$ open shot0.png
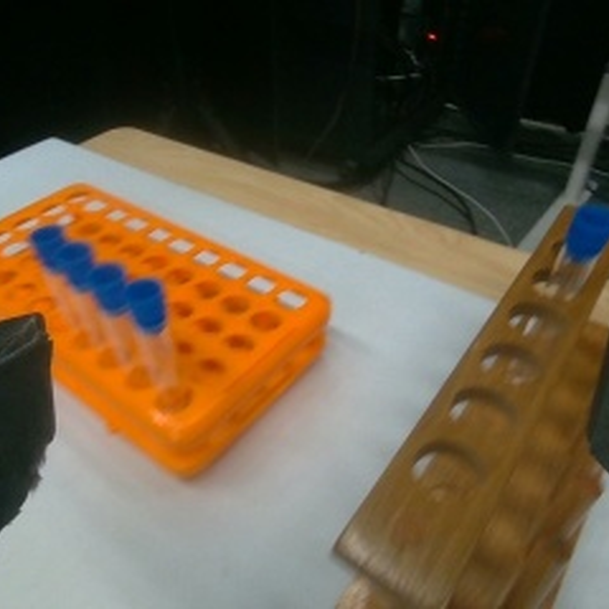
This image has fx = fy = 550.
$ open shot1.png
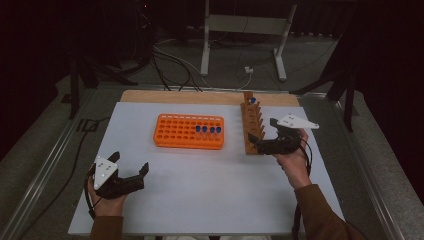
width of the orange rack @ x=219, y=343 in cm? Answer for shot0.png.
Just about 12.5 cm.
